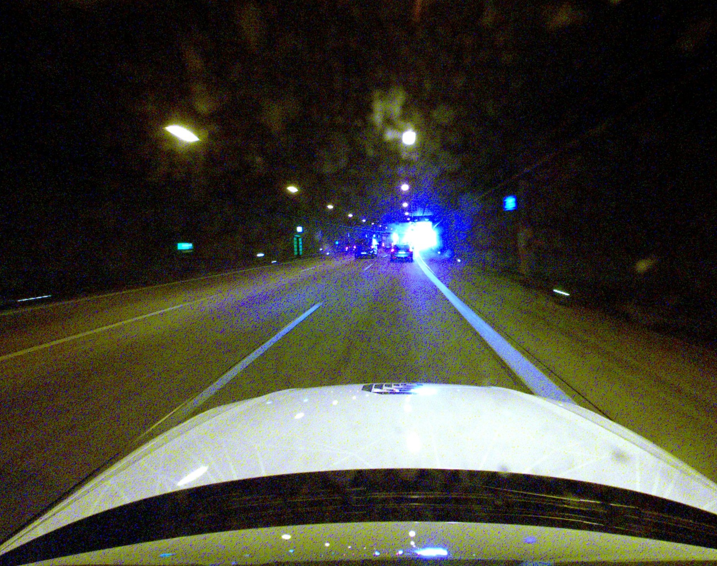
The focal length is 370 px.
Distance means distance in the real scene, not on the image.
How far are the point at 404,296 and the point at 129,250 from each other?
11.9 m

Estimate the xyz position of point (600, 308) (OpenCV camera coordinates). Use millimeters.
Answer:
(5123, 535, 7621)

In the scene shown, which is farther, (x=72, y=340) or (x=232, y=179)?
(x=232, y=179)

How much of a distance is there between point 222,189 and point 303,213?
17.3 m

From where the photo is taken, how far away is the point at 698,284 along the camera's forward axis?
6.14 metres

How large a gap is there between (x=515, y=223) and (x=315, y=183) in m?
11.2

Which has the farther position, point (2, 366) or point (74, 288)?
point (74, 288)

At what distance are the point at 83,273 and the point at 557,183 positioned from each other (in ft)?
53.2

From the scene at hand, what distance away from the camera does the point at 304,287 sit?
1340 cm

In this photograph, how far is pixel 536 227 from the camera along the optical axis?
13348 millimetres

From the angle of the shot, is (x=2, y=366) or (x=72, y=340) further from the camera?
(x=72, y=340)

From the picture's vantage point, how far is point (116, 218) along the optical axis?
1524 centimetres

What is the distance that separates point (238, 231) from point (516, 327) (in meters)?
22.8

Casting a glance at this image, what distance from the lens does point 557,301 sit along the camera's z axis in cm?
888

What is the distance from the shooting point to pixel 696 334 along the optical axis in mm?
5206

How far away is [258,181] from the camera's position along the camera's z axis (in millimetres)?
19722

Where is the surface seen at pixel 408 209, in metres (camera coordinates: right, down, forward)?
(5.83, -8.36, 42.18)

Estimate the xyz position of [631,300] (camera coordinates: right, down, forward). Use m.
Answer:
(6.03, 0.38, 7.89)

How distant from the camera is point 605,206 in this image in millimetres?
8654

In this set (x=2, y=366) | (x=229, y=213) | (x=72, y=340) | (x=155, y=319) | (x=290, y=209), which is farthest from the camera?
(x=290, y=209)

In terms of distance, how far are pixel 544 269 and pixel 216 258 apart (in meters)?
18.0

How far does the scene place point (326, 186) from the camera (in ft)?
72.5

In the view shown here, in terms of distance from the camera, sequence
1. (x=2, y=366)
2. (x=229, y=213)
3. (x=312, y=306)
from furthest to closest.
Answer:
(x=229, y=213) > (x=312, y=306) > (x=2, y=366)
